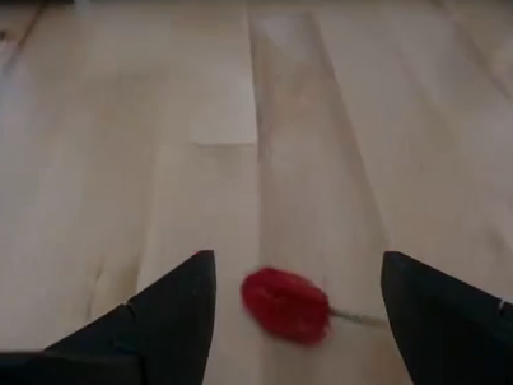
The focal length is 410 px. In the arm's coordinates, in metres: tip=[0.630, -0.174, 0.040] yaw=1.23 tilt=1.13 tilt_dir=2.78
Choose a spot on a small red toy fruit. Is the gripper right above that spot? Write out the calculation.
Small red toy fruit: pixel (285, 306)
Where the gripper would land: (289, 334)
Gap right in the image ≈ -0.001 m
Gap up in the image ≈ 0.009 m
Image right, in the arm's axes = (cos(yaw), sin(yaw)) = (cos(1.23), sin(1.23)) = (0.334, 0.942)
Image up, in the arm's axes = (-sin(yaw), cos(yaw)) = (-0.942, 0.334)
Move = gap right * image right + gap up * image up = -0.001 * (0.334, 0.942) + 0.009 * (-0.942, 0.334) = (-0.009, 0.002) m
Goal = tip + move = (0.630, -0.174) + (-0.009, 0.002) = (0.621, -0.172) m
Distance to move = sqrt((-0.009)^2 + 0.002^2) = 0.009 m
Lined up (within 0.02 m)? 0.009 < 0.02, so yes
